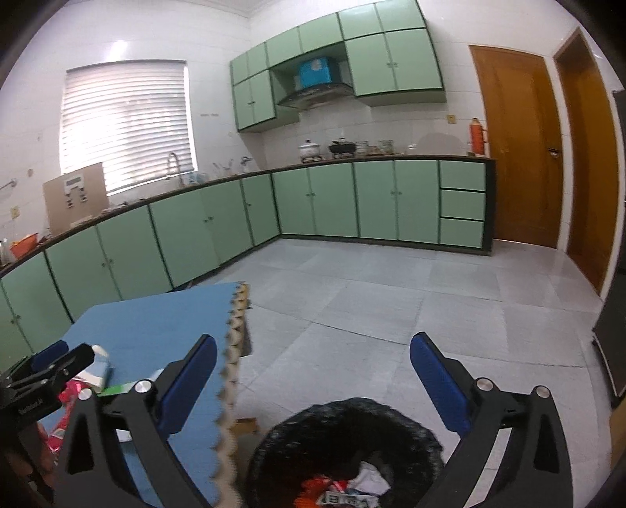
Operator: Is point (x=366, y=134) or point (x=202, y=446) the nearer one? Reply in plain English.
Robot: That would be point (x=202, y=446).
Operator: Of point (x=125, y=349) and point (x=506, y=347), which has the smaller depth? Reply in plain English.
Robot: That would be point (x=125, y=349).
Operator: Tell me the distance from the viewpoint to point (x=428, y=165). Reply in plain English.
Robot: Estimated at 5.2 ft.
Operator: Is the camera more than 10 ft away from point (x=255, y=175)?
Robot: No.
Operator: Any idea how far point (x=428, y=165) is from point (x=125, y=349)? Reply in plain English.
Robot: That's roughly 6.6 ft.
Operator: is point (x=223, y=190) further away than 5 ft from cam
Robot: Yes.
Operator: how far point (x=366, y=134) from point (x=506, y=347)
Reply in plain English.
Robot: Straight line: 7.6 ft.
